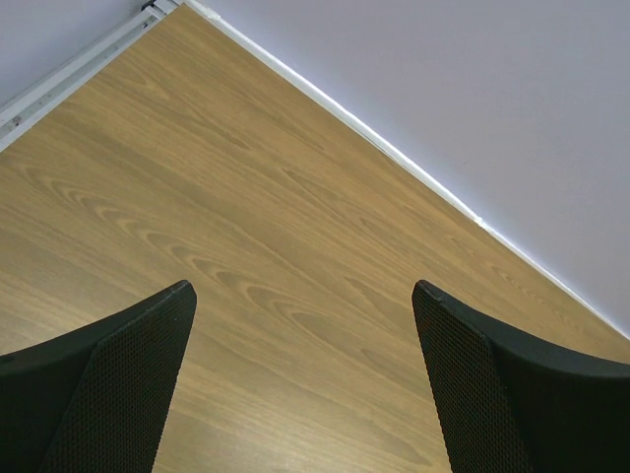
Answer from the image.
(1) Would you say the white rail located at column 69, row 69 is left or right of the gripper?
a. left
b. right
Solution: a
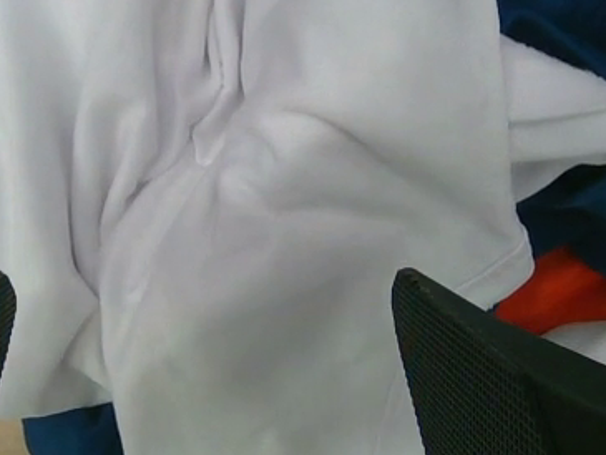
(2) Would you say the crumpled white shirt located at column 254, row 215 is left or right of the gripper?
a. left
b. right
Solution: b
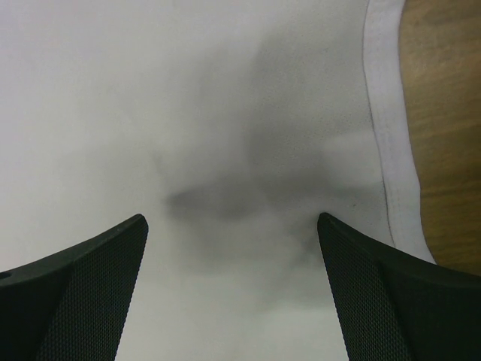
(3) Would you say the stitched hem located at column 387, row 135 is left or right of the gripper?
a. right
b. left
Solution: a
